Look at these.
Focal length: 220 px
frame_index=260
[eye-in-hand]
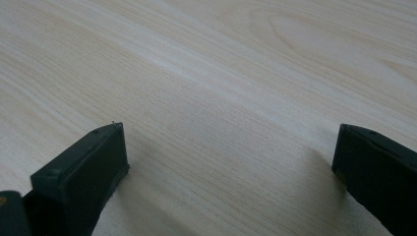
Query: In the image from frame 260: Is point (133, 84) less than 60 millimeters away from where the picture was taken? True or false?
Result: false
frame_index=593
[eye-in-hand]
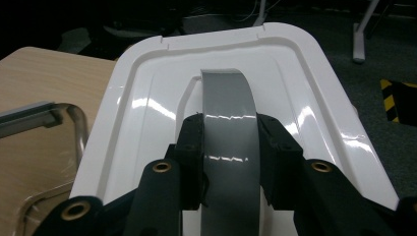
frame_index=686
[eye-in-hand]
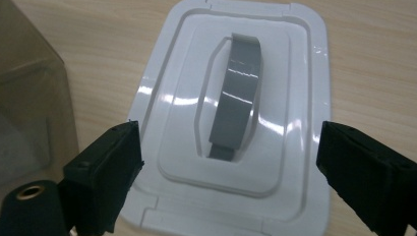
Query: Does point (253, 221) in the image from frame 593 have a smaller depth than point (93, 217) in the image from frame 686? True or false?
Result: false
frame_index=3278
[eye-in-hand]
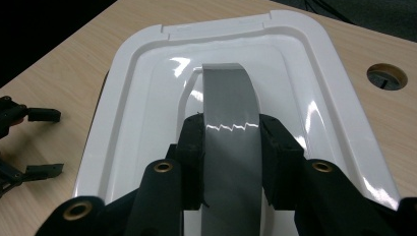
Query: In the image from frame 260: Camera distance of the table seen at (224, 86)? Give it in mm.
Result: 118
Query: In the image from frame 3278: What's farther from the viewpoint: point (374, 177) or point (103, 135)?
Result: point (103, 135)
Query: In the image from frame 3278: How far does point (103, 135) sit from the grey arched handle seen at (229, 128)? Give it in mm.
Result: 92
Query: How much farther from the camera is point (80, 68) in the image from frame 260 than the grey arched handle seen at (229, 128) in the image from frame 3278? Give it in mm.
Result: 38
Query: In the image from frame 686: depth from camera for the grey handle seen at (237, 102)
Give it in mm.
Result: 160
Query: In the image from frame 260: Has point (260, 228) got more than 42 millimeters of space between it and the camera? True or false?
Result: true
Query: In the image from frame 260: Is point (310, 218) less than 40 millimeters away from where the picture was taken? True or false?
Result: false
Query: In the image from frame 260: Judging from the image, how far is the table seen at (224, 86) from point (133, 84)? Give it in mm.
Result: 49
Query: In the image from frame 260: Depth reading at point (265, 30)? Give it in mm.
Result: 137
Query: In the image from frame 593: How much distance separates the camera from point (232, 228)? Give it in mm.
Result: 85
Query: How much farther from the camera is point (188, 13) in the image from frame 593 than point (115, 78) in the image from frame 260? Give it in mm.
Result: 1875
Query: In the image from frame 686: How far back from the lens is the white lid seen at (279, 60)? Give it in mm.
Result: 220
